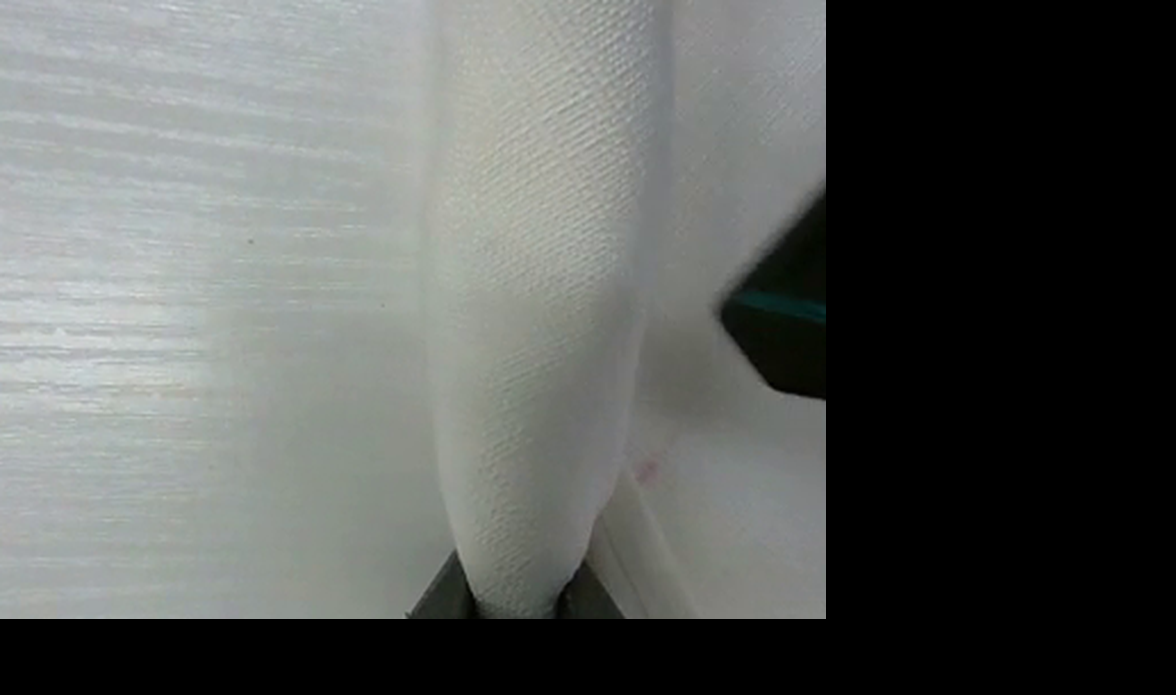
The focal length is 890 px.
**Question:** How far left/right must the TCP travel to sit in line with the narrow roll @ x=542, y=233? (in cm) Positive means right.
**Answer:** 0.4

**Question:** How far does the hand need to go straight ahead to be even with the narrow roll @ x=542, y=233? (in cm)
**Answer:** 1.8

